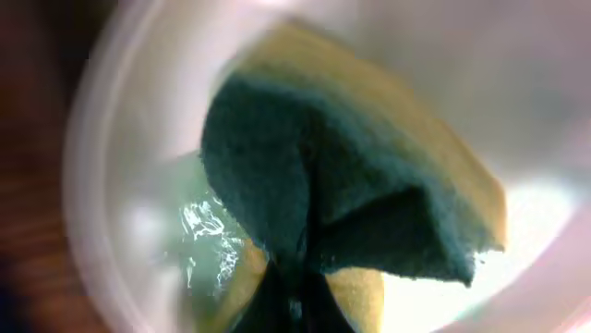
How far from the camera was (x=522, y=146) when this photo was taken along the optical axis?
0.381 feet

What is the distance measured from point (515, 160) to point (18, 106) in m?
0.17

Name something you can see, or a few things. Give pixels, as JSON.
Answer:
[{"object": "folded sponge", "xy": [350, 185]}]

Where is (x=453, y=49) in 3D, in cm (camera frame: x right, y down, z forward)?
(5.1, -3.9, 9.8)

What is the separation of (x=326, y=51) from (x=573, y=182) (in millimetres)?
122

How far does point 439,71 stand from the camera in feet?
0.33

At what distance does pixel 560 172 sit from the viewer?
0.12 metres

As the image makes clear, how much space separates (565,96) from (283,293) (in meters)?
0.12

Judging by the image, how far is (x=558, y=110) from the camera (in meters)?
0.11

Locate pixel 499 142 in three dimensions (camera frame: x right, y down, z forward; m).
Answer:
(0.077, -0.009, 0.113)

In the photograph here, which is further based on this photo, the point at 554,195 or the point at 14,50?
the point at 554,195

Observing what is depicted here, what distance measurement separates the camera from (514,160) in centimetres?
11.8

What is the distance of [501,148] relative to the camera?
0.375 ft

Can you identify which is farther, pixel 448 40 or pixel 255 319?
pixel 448 40

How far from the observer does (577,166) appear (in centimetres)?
12.3

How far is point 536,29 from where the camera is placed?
0.10 m

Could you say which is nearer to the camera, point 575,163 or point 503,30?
point 503,30

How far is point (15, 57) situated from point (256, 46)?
6.3cm
